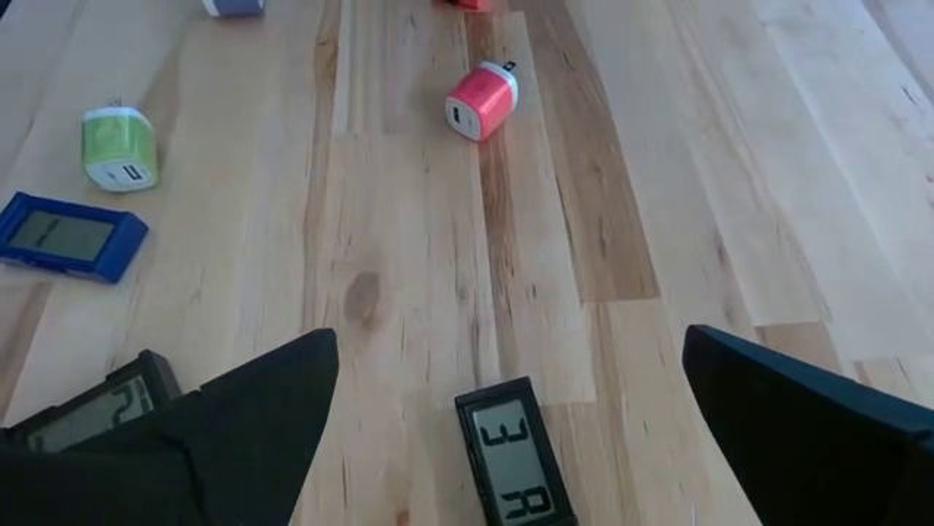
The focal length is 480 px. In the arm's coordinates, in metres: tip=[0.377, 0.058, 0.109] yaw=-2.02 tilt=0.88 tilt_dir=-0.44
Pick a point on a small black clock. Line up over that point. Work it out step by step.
Small black clock: at (514, 465)
Where the gripper would land: (504, 429)
Offset right in the image ≈ 0.004 m
Offset up in the image ≈ -0.013 m
Image right, in the arm's axes = (cos(yaw), sin(yaw)) = (cos(-2.02), sin(-2.02)) = (-0.434, -0.901)
Image up, in the arm's axes = (-sin(yaw), cos(yaw)) = (0.901, -0.434)
Move = offset right × image right + offset up × image up = 0.004 × (-0.434, -0.901) + (-0.013) × (0.901, -0.434) = (-0.013, 0.002) m
Target = tip + move = (0.377, 0.058) + (-0.013, 0.002) = (0.364, 0.060) m
Distance to move = √((-0.013)² + 0.002²) = 0.013 m
Lined up already (within 0.02 m)? 0.013 < 0.02, so yes
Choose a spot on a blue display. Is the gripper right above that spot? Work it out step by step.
Blue display: at (66, 238)
Where the gripper would land: (504, 429)
Offset right in the image ≈ -0.217 m
Offset up in the image ≈ 0.088 m
Image right, in the arm's axes = (cos(yaw), sin(yaw)) = (cos(-2.02), sin(-2.02)) = (-0.434, -0.901)
Image up, in the arm's axes = (-sin(yaw), cos(yaw)) = (0.901, -0.434)
Move = offset right × image right + offset up × image up = -0.217 × (-0.434, -0.901) + 0.088 × (0.901, -0.434) = (0.173, 0.157) m
Target = tip + move = (0.377, 0.058) + (0.173, 0.157) = (0.550, 0.215) m
Distance to move = √(0.173² + 0.157²) = 0.234 m
Lined up (within 0.02 m)? 0.234 ≥ 0.02, so no
